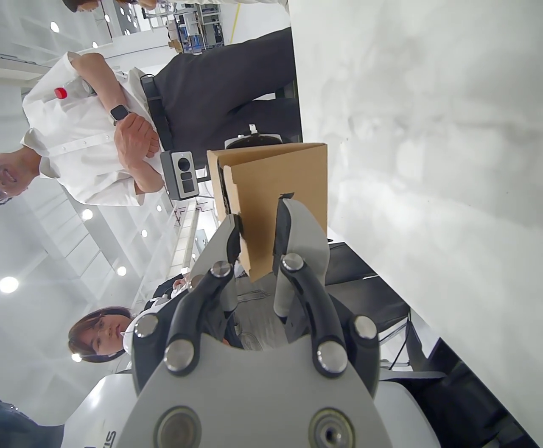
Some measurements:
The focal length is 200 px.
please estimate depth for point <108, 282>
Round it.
421 cm

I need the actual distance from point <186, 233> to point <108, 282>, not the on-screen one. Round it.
211 cm

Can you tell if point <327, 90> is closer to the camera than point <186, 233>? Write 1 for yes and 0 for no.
1

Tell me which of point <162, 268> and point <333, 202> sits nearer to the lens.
point <333, 202>

